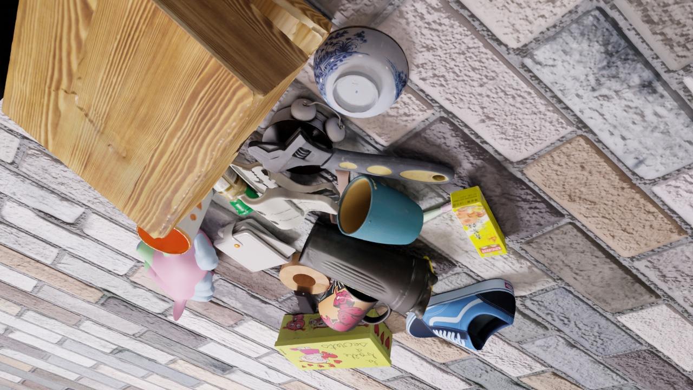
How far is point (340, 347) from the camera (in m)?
1.001
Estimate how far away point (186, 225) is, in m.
0.721
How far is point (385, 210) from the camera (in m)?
0.670
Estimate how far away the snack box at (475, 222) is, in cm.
70.9
